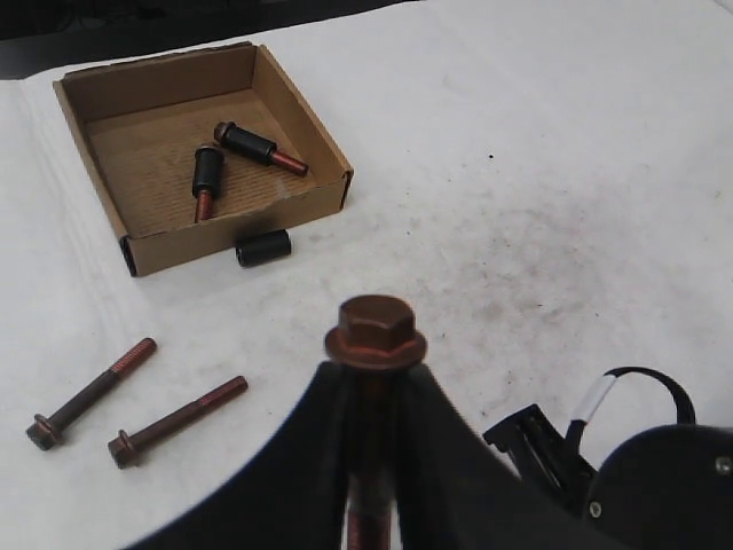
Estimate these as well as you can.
Input: How far away from the viewer does pixel (285, 356) sit, in cm? Round it. Just the number.
Output: 33
Input: In this picture, how far from the camera is the cardboard box at pixel (218, 229), in cm? Round it. Just the number.
Output: 35
Input: What's the range from the camera to the bolt at pixel (375, 332), in cm? Round it. Just the number.
Output: 11
Input: Compute the norm of the vector from pixel (526, 249) to the cardboard box at pixel (218, 229). I need it in cm. Round it. Just the number.
Output: 22
Input: Quick one: depth of the counter at pixel (550, 172), in cm? Round it. Just the number.
Output: 47
Input: Which one's nearer, pixel (568, 282) or pixel (391, 128)?
Output: pixel (568, 282)
Input: From this vantage point, how far off is pixel (275, 340), in cm? Round it. Just the number.
Output: 34
Input: i need the depth for pixel (526, 249)
I need it in cm. Round it. Just the number.
Output: 42
